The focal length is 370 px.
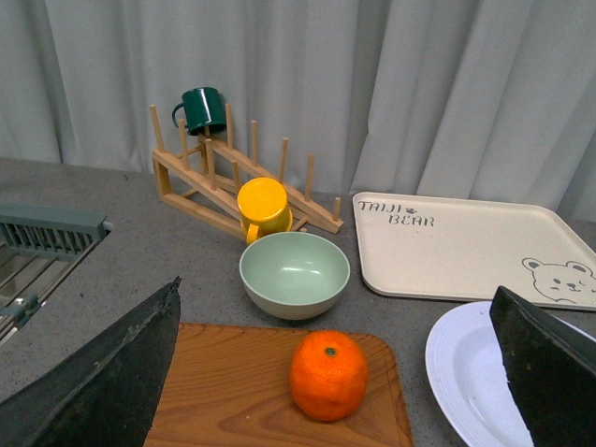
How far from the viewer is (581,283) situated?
0.560 meters

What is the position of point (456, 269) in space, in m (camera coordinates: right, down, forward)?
(0.241, 0.071, 0.566)

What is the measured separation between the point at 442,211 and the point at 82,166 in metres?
0.756

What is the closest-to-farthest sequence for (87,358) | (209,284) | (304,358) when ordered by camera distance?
(87,358) < (304,358) < (209,284)

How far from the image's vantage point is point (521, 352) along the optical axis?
0.281 ft

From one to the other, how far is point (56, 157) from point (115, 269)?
0.439m

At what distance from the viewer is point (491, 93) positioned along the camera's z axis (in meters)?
0.604

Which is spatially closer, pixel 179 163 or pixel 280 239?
pixel 280 239

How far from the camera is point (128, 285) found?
501 millimetres

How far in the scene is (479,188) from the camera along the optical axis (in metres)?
0.722

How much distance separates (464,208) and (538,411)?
2.305 feet

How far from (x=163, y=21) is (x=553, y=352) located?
28.47 inches

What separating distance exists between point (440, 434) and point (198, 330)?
0.892 ft

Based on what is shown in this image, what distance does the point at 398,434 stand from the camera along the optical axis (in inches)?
13.43

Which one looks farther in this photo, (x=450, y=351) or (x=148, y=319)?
(x=450, y=351)

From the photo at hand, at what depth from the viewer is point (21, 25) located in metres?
0.663

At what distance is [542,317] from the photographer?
0.083 metres

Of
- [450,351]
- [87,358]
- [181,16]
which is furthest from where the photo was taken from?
[181,16]

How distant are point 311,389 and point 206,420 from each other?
0.349 ft

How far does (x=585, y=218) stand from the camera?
73.7 centimetres

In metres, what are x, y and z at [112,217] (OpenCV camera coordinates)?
(-0.323, -0.011, 0.648)

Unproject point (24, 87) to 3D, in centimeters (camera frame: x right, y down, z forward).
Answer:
(-52.7, -26.2, 71.8)

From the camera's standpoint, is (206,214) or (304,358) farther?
(206,214)
